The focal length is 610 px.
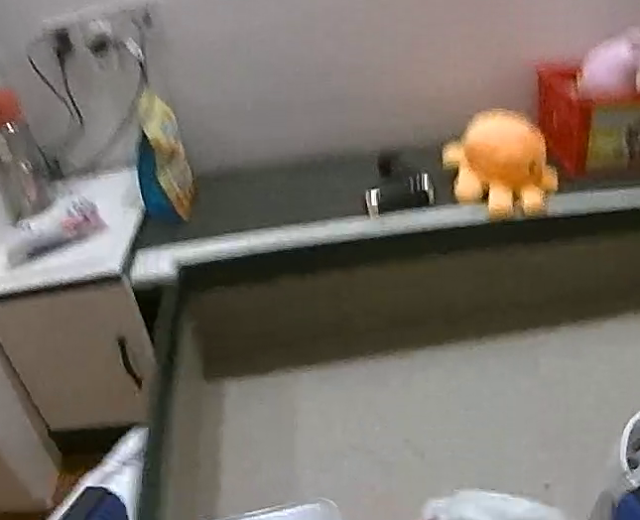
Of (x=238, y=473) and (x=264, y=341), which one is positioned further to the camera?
(x=264, y=341)

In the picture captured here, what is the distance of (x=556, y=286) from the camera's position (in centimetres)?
28.7

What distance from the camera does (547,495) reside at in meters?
0.208

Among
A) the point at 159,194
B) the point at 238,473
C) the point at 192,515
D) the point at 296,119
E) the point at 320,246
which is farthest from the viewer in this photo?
the point at 296,119

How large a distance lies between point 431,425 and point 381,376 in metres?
0.037

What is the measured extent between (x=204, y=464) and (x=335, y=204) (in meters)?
0.848

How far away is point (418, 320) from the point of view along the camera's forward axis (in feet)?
0.950

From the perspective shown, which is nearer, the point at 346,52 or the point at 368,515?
the point at 368,515

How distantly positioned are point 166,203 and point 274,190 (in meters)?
0.204

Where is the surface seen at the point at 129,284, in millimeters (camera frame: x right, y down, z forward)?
(-306, 35, 952)

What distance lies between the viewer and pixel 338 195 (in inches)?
42.70

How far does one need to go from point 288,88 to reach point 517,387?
1014mm

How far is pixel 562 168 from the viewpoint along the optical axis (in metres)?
1.095

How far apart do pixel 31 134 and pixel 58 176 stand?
0.111 meters

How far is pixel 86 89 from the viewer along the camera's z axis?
1136 millimetres

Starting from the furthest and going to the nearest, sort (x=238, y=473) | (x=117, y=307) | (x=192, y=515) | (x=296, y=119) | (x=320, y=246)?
(x=296, y=119)
(x=117, y=307)
(x=320, y=246)
(x=238, y=473)
(x=192, y=515)

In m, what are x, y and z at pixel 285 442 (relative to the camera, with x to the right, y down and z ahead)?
(-0.015, 0.076, 0.249)

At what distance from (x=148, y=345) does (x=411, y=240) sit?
0.823 metres

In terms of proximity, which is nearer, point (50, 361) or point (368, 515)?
point (368, 515)

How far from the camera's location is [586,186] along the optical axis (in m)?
1.028

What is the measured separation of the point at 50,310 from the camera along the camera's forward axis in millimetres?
963

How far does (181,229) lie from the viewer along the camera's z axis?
1.068 m

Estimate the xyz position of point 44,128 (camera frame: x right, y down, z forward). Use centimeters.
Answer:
(-57.7, -28.3, 117.2)
